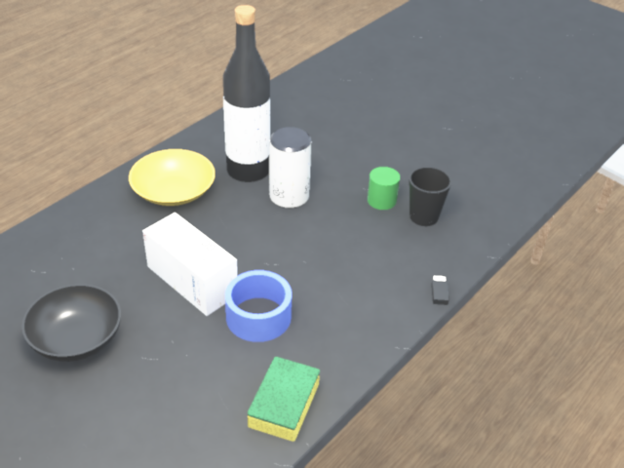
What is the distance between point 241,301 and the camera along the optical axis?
3.908ft

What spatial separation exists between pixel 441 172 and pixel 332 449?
996 millimetres

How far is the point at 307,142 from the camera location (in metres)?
1.286

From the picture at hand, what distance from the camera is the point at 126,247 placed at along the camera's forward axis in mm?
1271

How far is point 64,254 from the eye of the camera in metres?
1.254

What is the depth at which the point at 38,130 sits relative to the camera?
9.927 ft

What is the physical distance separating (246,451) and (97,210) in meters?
0.523

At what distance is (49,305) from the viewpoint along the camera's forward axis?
3.755ft

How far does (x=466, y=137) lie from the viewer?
152.1 centimetres

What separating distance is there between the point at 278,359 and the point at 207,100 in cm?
226.9

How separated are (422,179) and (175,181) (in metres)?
0.418

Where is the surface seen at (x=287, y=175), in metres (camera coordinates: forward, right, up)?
(1.303, -0.040, 0.094)

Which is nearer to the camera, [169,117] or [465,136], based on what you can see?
[465,136]

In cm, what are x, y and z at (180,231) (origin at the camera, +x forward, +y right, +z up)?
(119.1, -19.1, 0.4)

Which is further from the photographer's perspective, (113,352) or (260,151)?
(260,151)

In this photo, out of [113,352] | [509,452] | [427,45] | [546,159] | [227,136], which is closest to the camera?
[113,352]

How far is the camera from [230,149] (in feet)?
4.491
